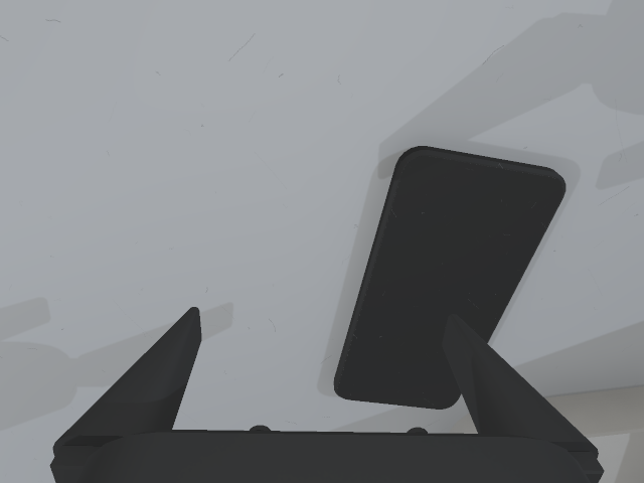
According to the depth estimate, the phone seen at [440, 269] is 0.21 m from the camera.
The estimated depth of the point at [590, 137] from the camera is 0.19 m.
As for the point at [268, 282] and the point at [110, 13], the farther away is the point at [268, 282].
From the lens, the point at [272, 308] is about 0.24 m away.
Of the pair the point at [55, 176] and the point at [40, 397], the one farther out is the point at [40, 397].
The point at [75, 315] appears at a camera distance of 0.24 m.
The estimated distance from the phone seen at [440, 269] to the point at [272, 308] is 0.09 m.
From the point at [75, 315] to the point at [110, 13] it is 0.15 m.
